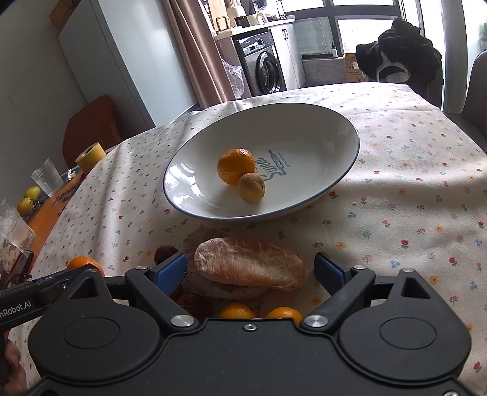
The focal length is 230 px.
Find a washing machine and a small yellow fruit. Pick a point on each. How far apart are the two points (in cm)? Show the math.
Washing machine: at (259, 61), depth ≈ 153.9 cm
Small yellow fruit: at (251, 186), depth ≈ 20.1 cm
Offset in the image plane ≈ 108.8 cm
Depth offset = 153.9 - 20.1 = 133.8 cm
Distance = sqrt(offset in the image plane^2 + depth offset^2) = sqrt(108.8^2 + 133.8^2) = 172.5 cm
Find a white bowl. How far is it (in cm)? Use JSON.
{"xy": [303, 147], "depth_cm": 25.3}
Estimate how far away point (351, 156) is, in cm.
17.2
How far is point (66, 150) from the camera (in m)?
0.95
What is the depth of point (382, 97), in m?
0.32
